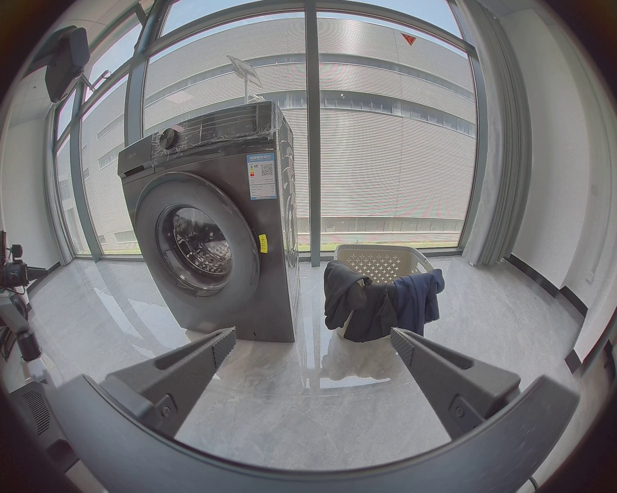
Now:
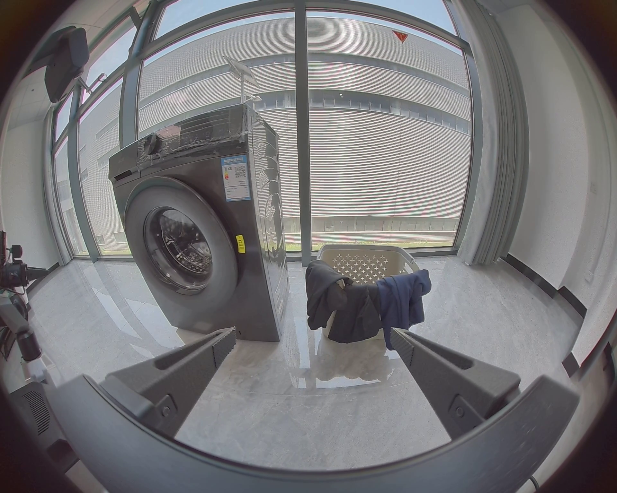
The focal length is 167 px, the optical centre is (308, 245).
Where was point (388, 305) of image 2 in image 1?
[404, 304]
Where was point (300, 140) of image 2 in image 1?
[310, 140]
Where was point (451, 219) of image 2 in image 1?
[453, 220]
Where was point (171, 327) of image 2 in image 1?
[180, 329]
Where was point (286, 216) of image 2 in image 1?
[298, 216]
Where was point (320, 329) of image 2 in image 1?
[337, 329]
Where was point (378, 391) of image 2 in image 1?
[394, 388]
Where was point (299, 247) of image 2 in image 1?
[308, 248]
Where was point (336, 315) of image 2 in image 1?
[354, 314]
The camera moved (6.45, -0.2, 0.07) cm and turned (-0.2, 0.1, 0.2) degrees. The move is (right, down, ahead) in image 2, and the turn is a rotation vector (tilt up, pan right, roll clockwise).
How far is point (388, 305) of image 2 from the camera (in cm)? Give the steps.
Same point in image 1: (404, 304)
Lens distortion: too large to triangulate
Depth ≈ 50.9 cm
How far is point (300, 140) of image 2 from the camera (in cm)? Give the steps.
Same point in image 1: (310, 140)
Lens distortion: too large to triangulate
Depth ≈ 88.1 cm
